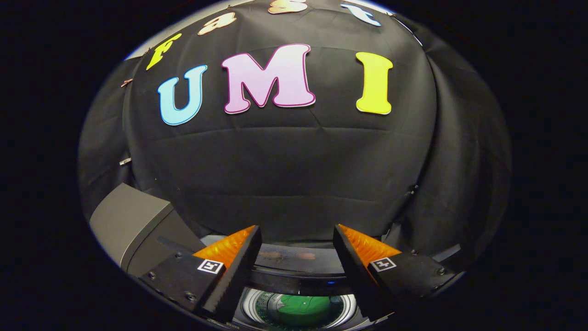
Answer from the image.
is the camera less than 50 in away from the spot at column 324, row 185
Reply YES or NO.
YES
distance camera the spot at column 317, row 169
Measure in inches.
I'd say 24.0 in.
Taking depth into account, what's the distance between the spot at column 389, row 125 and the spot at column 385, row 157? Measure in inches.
Somewhere around 6.4 in.
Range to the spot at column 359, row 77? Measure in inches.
That's 16.9 in.
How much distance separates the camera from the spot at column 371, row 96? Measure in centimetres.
Roughly 46.2 cm.
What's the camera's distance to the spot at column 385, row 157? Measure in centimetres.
Somewhere near 57.3 cm.
